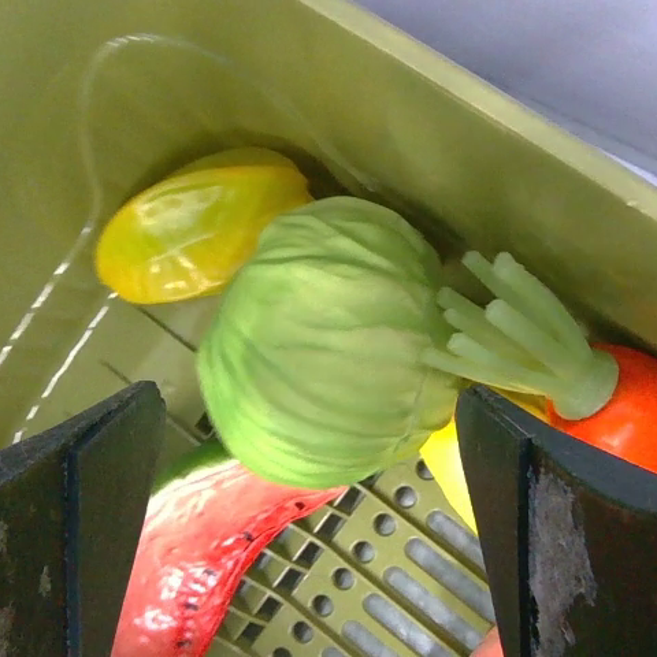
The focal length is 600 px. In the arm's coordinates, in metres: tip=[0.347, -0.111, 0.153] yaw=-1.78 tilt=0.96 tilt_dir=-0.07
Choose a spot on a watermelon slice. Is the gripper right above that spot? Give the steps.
Watermelon slice: at (221, 512)
Where the gripper would land: (324, 396)
Offset right in the image: about -0.056 m
Offset up in the image: about -0.050 m
Image right, in the arm's axes = (cos(yaw), sin(yaw)) = (cos(-1.78), sin(-1.78)) = (-0.208, -0.978)
Image up, in the arm's axes = (-sin(yaw), cos(yaw)) = (0.978, -0.208)
Move = offset right * image right + offset up * image up = -0.056 * (-0.208, -0.978) + (-0.050) * (0.978, -0.208) = (-0.037, 0.065) m
Target = tip + move = (0.347, -0.111) + (-0.037, 0.065) = (0.310, -0.046) m
Length of the move = sqrt((-0.037)^2 + 0.065^2) = 0.075 m
Lined up (within 0.02 m)? 0.075 >= 0.02, so no
